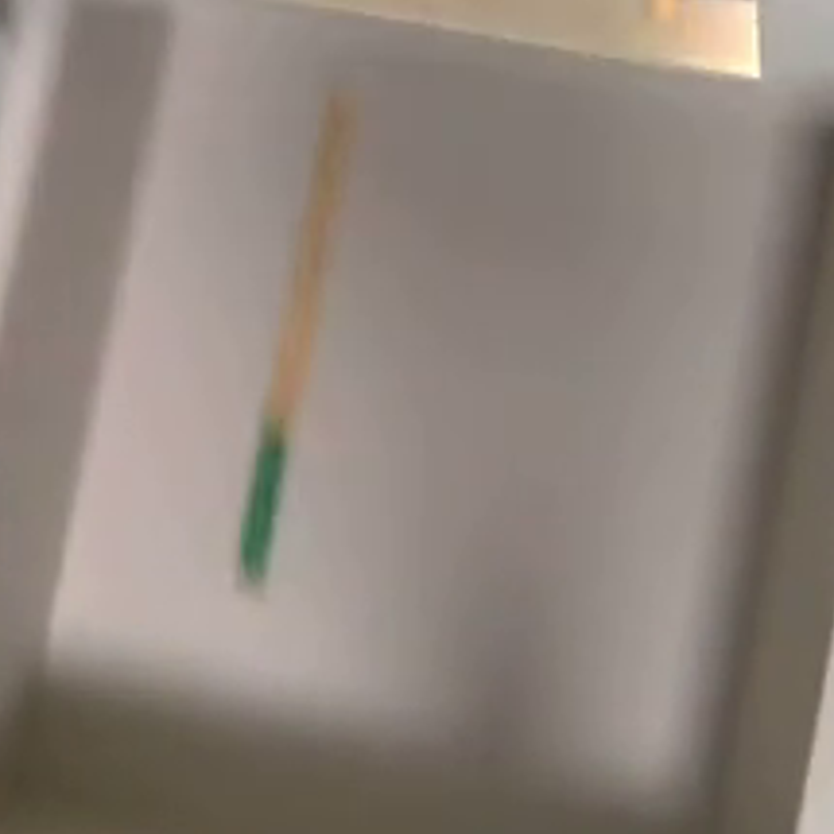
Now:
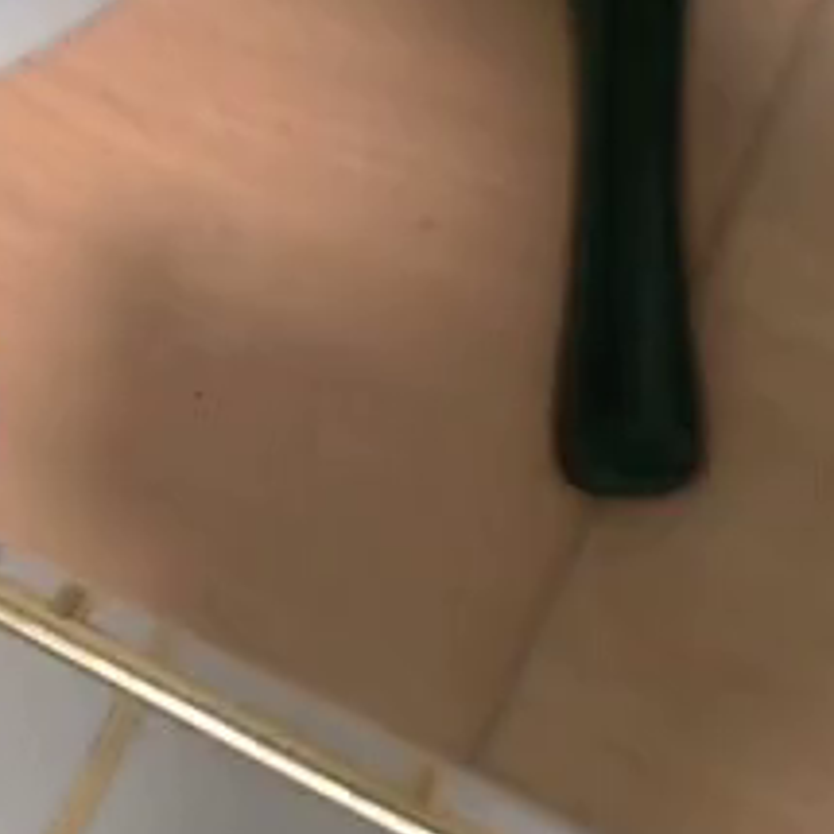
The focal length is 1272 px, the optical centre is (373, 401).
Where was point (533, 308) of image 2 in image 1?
out of view
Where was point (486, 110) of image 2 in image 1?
out of view
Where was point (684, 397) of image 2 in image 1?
out of view
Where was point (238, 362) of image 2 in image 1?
out of view
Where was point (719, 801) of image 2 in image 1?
out of view
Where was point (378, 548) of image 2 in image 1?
out of view
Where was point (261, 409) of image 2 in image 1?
out of view
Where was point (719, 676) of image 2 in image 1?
out of view
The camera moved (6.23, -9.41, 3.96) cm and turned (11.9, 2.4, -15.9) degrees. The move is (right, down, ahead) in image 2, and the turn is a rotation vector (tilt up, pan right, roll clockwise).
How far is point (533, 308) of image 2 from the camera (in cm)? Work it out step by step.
Match in image 1: out of view, so can't triangulate
Depth ≈ 18.7 cm
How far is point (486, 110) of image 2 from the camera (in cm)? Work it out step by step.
Match in image 1: out of view, so can't triangulate
Depth ≈ 19.5 cm
